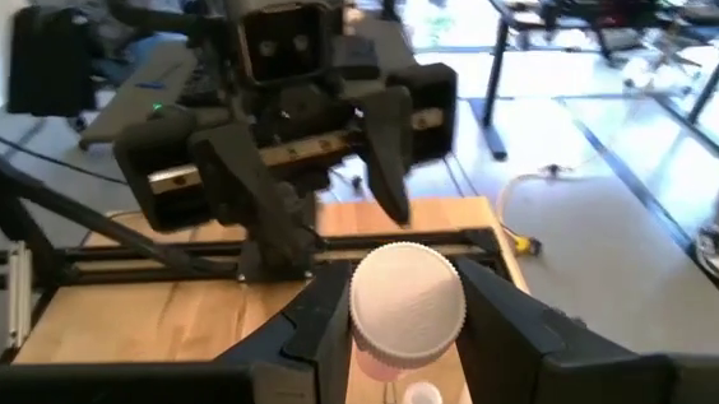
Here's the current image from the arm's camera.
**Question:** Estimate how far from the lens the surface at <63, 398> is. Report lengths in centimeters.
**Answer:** Approximately 3.6 cm.

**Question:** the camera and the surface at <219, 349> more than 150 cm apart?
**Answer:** No

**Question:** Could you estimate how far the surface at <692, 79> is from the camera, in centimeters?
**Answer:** 301.6 cm, roughly.

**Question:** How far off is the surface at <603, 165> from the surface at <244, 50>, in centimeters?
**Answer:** Straight line: 261.2 cm.

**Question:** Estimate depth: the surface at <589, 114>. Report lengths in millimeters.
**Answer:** 2795 mm.

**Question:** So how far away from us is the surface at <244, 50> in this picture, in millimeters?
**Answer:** Looks like 198 mm.

